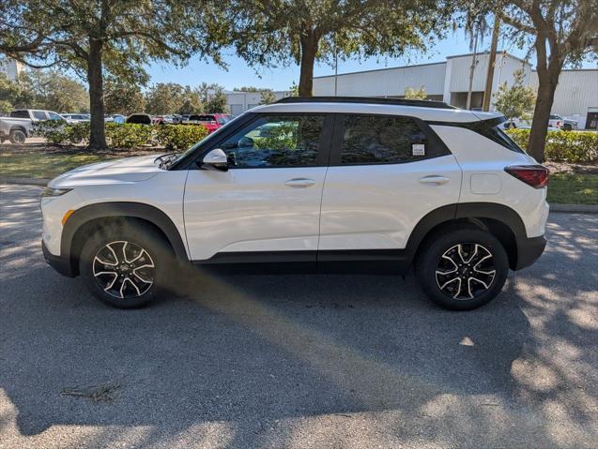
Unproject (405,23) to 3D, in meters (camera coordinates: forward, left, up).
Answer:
(12.62, -3.03, 5.74)

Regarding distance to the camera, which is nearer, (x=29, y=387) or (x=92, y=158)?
(x=29, y=387)

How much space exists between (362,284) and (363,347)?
130 centimetres

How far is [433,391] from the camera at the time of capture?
2.86 meters

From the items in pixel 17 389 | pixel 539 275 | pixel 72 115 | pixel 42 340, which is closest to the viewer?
pixel 17 389

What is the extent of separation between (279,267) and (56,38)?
53.6ft

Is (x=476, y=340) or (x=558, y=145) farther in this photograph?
(x=558, y=145)

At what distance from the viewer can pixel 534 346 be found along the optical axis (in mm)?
3430

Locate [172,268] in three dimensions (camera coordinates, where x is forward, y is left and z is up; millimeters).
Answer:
(3893, 1116, -389)

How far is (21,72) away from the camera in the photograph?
70.3 metres

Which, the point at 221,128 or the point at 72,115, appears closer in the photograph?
the point at 221,128

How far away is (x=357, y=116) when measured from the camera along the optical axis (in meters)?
3.80

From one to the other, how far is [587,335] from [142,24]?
1638 centimetres

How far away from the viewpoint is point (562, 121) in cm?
4625

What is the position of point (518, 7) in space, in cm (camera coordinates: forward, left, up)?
(1102, -548, 543)

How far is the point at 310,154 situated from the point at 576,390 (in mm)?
2546

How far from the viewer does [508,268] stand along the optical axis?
3930 mm

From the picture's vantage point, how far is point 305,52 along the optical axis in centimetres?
1327

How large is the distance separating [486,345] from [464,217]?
107cm

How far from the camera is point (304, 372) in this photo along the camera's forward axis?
3033mm

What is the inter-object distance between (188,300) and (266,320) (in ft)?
2.76

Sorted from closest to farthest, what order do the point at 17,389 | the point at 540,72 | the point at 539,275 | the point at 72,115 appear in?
the point at 17,389, the point at 539,275, the point at 540,72, the point at 72,115

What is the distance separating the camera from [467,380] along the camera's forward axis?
299cm
